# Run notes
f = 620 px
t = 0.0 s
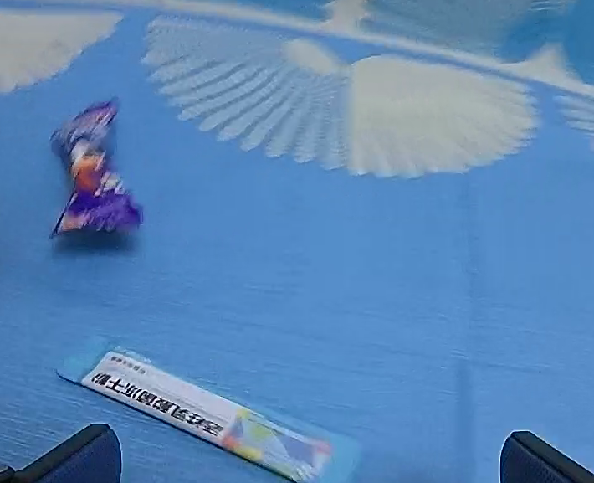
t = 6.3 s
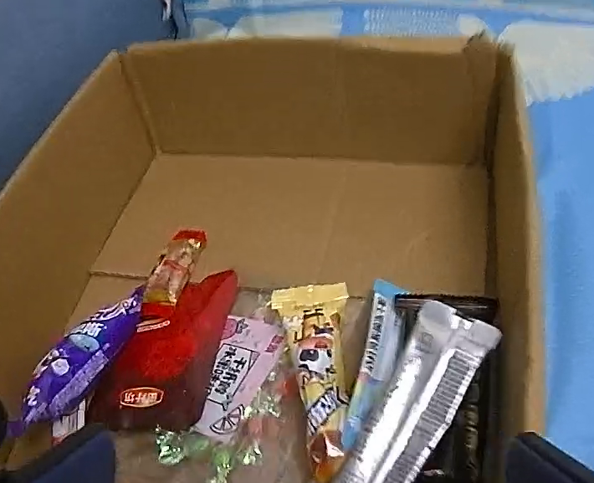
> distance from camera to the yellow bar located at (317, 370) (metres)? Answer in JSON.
{"result_m": 0.298}
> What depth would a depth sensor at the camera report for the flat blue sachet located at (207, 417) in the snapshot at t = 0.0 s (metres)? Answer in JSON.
{"result_m": 0.199}
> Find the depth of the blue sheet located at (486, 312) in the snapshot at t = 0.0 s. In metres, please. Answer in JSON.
{"result_m": 0.251}
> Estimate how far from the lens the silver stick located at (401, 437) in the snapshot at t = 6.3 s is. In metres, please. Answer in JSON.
{"result_m": 0.265}
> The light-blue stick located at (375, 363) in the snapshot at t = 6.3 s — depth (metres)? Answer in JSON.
{"result_m": 0.311}
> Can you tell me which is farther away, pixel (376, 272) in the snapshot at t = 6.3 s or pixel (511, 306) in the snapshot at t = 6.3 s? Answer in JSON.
{"result": "pixel (376, 272) in the snapshot at t = 6.3 s"}
